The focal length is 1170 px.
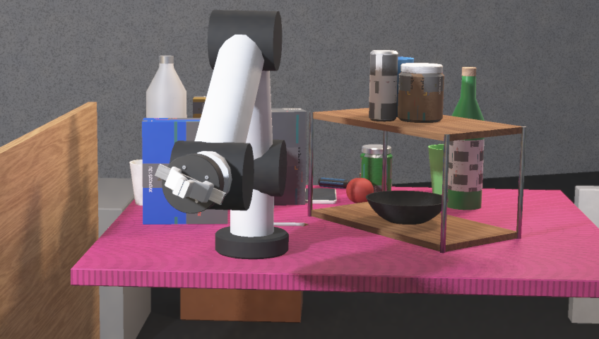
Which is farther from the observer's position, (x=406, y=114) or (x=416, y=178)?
(x=416, y=178)

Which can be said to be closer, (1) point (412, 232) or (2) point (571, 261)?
(2) point (571, 261)

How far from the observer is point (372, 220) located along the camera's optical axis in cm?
231.3

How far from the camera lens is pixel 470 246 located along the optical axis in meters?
2.15

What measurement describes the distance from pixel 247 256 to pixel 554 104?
4959 millimetres

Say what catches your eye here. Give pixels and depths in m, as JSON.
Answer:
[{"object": "can", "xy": [383, 85], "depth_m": 2.226}, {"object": "phone", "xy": [323, 195], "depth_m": 2.583}]

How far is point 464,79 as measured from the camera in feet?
8.12

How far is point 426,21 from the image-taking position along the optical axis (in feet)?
20.68

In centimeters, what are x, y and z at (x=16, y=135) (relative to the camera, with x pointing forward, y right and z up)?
(554.5, -134.3, 15.9)

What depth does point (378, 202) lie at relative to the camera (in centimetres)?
235.7

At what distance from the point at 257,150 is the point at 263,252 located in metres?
0.18

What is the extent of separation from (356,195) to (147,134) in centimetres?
50.2

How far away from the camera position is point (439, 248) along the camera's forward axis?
2.12 metres

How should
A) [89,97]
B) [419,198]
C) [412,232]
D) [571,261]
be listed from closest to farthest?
[571,261] < [412,232] < [419,198] < [89,97]

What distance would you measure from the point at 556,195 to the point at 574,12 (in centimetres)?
421.3

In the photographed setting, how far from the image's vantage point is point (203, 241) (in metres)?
2.17

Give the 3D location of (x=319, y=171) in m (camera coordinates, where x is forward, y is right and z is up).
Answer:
(6.196, 0.107, -0.009)

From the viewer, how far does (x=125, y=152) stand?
576.5cm
